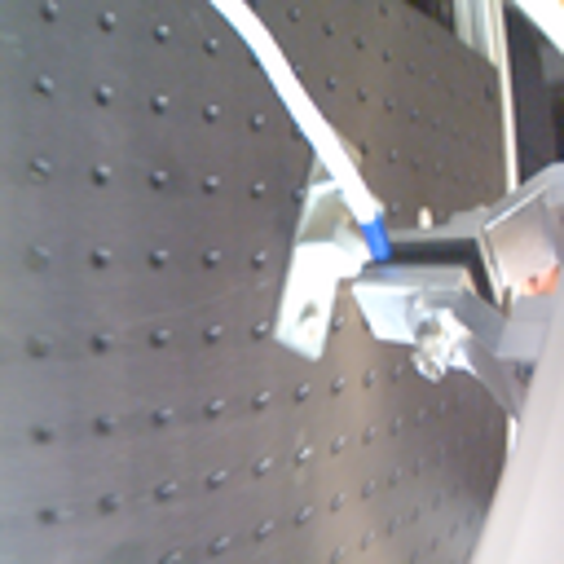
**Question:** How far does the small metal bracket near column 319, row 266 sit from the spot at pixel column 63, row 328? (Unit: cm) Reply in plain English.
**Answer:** The small metal bracket near column 319, row 266 lies at a distance from the spot at pixel column 63, row 328 of about 12.0 centimeters.

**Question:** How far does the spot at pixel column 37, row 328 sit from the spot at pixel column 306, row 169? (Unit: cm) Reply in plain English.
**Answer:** The spot at pixel column 37, row 328 lies at a distance from the spot at pixel column 306, row 169 of about 13.5 centimeters.

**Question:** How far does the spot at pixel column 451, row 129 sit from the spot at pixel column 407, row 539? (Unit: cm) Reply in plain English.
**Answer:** The spot at pixel column 451, row 129 lies at a distance from the spot at pixel column 407, row 539 of about 21.0 centimeters.

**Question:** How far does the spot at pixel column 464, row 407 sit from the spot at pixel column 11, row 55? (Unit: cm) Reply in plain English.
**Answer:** The spot at pixel column 464, row 407 lies at a distance from the spot at pixel column 11, row 55 of about 31.1 centimeters.

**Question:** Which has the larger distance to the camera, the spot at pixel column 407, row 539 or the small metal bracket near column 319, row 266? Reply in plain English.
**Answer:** Of the spot at pixel column 407, row 539 and the small metal bracket near column 319, row 266, the more distant from the viewpoint is the spot at pixel column 407, row 539.

